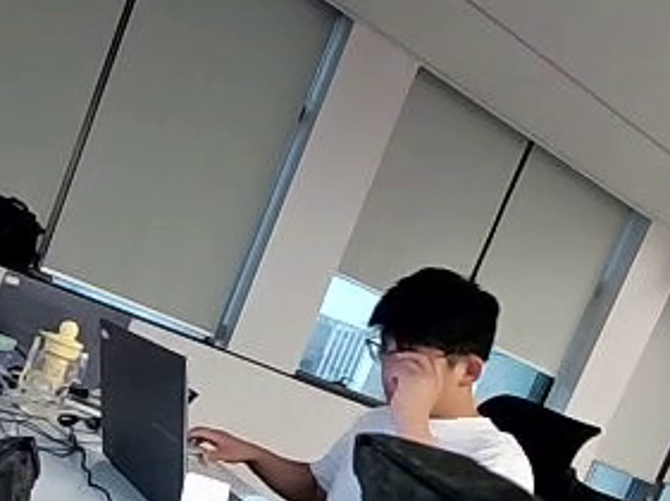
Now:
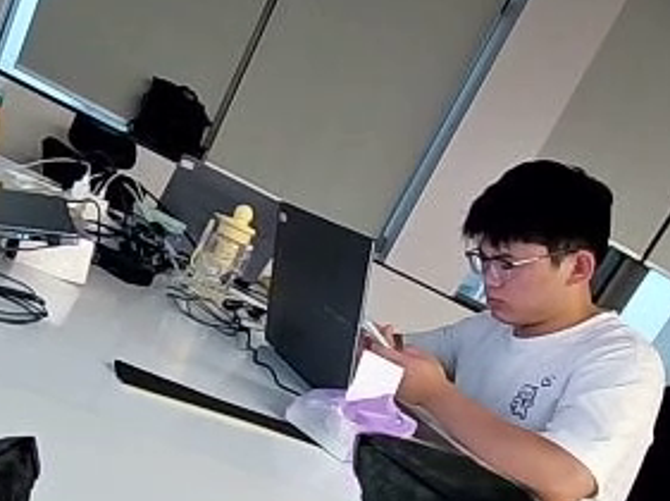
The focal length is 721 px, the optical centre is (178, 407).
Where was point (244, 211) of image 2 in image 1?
[69, 327]
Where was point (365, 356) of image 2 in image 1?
[189, 478]
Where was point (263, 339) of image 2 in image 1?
[101, 454]
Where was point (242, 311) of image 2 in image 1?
[79, 425]
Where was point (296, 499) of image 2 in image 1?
out of view
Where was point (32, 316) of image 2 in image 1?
out of view
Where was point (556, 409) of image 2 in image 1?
hidden
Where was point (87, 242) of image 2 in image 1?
out of view
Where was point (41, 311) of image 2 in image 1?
out of view
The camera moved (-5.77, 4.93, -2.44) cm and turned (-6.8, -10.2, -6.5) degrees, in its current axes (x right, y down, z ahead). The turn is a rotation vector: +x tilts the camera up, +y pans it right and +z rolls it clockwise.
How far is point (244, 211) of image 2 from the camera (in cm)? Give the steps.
Match in image 1: (69, 327)
Lens distortion: small
Without the rotation = (69, 327) rotated by (6.8, 10.2, 6.5) degrees = (212, 235)
Parallax in x = 212 − 244 = -32 px
Pixels from centre = 212 − 178 = 34 px
Depth = (focal length × move right − pixels from centre × move ahead) ÷ parallax = (721 × (-5.77) − 34 × (-2.44)) ÷ (-32) = (-4160.17 − (-82.96)) ÷ (-32) = -4077.21 ÷ (-32) = 127.4 cm
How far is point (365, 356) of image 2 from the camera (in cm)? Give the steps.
Match in image 1: (189, 478)
Lens distortion: small
Without the rotation = (189, 478) rotated by (6.8, 10.2, 6.5) degrees = (315, 401)
Parallax in x = 315 − 365 = -50 px
Pixels from centre = 315 − 178 = 137 px
Depth = (focal length × move right − pixels from centre × move ahead) ÷ parallax = (721 × (-5.77) − 137 × (-2.44)) ÷ (-50) = (-4160.17 − (-334.28)) ÷ (-50) = -3825.89 ÷ (-50) = 76.5 cm
